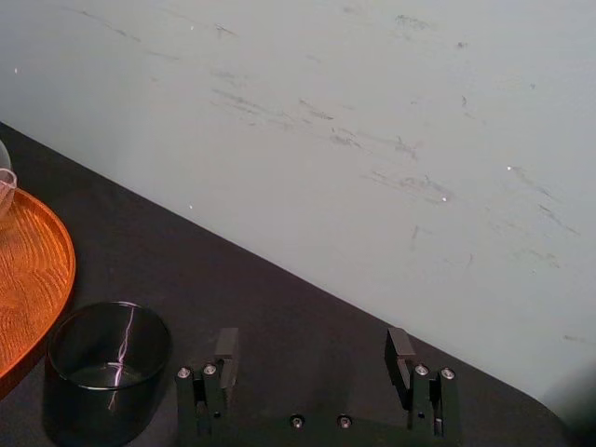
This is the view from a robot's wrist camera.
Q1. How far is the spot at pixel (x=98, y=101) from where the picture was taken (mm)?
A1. 447 mm.

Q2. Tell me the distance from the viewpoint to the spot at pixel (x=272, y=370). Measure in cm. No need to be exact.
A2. 30 cm.

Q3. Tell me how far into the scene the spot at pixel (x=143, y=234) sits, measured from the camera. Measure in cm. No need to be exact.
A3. 40 cm.

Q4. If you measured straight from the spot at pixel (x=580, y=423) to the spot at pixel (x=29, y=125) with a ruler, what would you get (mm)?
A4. 756 mm.

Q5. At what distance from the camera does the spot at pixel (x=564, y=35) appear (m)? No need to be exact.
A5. 0.28 m.

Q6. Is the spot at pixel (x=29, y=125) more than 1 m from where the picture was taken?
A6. No.

